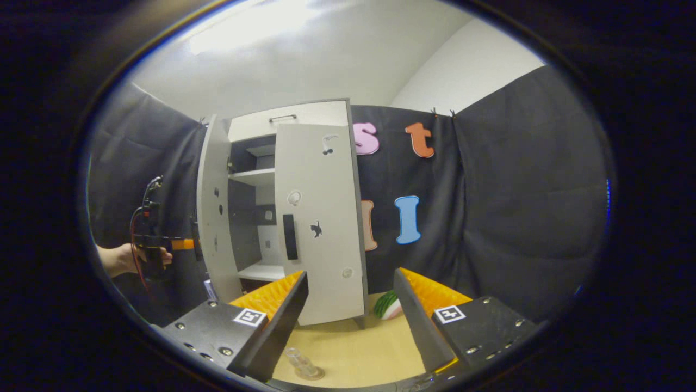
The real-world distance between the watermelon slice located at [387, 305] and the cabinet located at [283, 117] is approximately 1.044 m.
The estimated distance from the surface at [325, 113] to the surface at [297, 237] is 0.532 m.
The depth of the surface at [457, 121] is 1.009 m.
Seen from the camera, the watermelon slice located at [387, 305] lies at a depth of 0.679 m.
